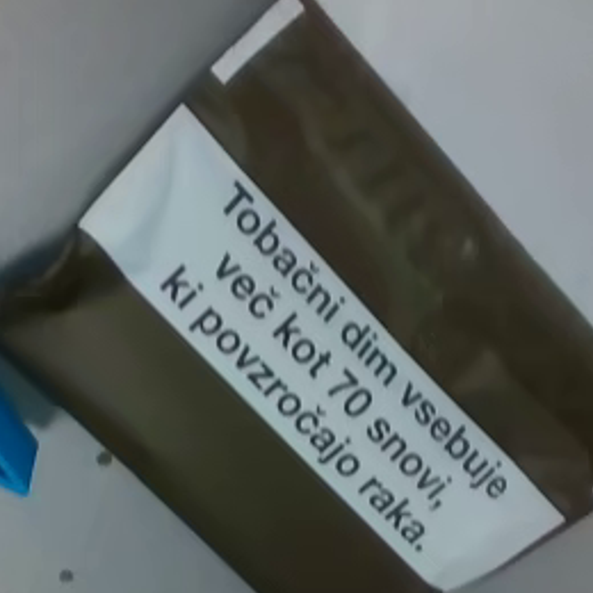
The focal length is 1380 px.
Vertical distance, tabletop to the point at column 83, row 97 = 0.000 meters
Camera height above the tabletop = 0.314 meters
